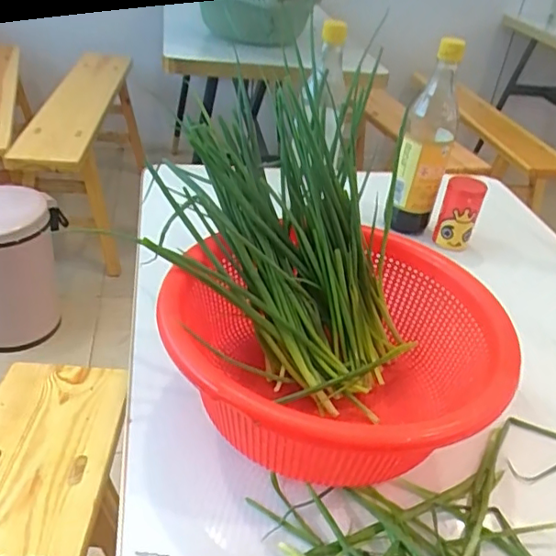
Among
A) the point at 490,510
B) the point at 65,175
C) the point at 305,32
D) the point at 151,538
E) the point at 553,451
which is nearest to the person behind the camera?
the point at 151,538

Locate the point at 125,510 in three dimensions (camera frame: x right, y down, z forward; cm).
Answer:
(-11.0, 16.8, 41.3)

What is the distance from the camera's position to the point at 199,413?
49.0 centimetres

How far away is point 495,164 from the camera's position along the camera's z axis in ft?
7.03

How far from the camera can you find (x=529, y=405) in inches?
21.15

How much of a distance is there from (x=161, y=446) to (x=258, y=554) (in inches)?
4.85

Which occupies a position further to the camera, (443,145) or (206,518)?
(443,145)

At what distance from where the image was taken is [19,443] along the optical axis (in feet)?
2.55

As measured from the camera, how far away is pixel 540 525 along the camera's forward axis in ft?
1.41

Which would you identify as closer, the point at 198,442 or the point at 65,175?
the point at 198,442

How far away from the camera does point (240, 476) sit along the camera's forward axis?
0.44m

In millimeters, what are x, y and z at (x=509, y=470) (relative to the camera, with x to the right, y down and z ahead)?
(194, 161, 481)

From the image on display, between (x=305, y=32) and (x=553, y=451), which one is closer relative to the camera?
(x=553, y=451)

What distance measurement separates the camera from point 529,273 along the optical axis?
78.1 centimetres

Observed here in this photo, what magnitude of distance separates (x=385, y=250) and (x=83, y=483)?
19.19 inches

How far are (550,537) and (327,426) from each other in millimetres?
216

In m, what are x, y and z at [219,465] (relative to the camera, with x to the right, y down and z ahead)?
(-0.046, 0.147, 0.450)

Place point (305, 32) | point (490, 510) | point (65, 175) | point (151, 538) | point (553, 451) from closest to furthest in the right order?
point (151, 538)
point (490, 510)
point (553, 451)
point (65, 175)
point (305, 32)

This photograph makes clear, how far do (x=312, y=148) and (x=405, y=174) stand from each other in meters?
0.22

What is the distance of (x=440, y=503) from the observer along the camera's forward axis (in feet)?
1.44

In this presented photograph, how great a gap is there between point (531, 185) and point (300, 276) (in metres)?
1.91

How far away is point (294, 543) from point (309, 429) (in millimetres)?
103

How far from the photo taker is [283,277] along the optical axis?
50.5 cm
